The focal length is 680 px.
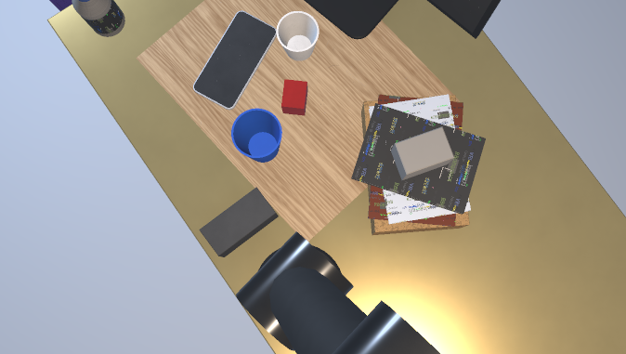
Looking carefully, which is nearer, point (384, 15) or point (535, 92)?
point (384, 15)

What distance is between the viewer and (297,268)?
865mm

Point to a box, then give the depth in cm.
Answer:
[239,223], 104.8 cm

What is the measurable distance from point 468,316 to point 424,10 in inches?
20.39

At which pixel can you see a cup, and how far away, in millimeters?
(297, 34), 1151 millimeters

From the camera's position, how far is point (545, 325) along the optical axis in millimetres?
1078

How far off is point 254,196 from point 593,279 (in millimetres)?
564

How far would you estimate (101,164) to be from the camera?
187.3 cm

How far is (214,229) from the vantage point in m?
1.047

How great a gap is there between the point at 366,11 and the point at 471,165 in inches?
13.14

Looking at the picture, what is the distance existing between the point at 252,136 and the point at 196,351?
87.5cm

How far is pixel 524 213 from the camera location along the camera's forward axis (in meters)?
1.106

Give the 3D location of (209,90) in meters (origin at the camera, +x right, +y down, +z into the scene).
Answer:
(-0.171, -0.143, 1.136)

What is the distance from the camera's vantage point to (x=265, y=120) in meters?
1.069

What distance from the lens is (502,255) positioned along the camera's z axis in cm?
109.6

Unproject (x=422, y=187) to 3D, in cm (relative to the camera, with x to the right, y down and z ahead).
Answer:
(16.2, 1.5, 100.3)

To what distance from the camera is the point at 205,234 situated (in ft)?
3.434

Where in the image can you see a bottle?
[97,8]

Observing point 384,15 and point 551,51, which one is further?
point 551,51
